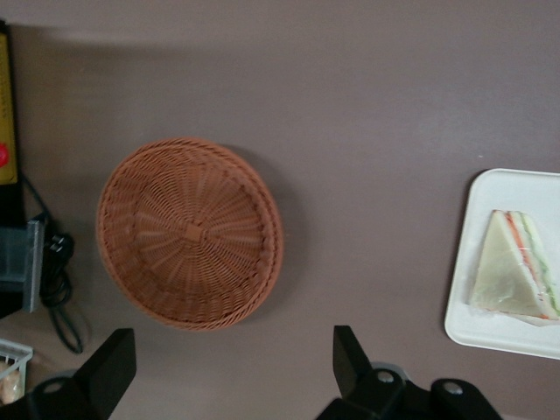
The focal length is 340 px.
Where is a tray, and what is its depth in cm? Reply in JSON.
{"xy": [490, 328], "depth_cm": 50.6}
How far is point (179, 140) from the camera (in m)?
0.47
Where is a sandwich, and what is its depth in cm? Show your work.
Pixel: (518, 275)
Edges: (512, 317), (534, 225)
Size in pixels = √((534 - 512)² + (317 - 225)²) = 95 px
Actual size ≈ 13.9 cm
Depth = focal length × actual size / size in pixels = 340 × 13.9 / 95 = 49.7 cm
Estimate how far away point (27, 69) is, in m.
0.55
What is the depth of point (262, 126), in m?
0.51
